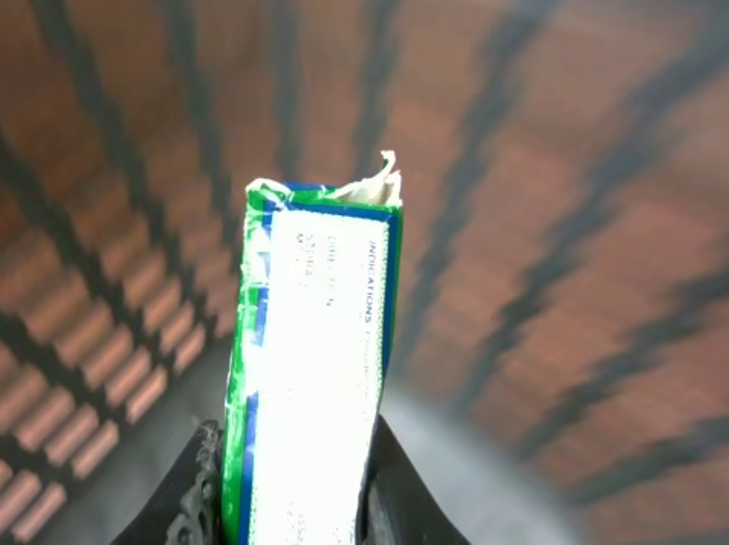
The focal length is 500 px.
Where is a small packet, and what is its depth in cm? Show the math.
Pixel: (323, 231)
Opposite edges: (235, 340), (388, 355)
Apparent size = sqrt((388 - 235)**2 + (355 - 340)**2) = 154 px
Real size ~ 2.4 cm
Distance from the camera = focal length * real size / apparent size = 500 * 2.4 / 154 = 7.8 cm
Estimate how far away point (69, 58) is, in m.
0.145
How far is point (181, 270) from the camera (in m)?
0.235
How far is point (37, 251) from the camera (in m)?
0.169
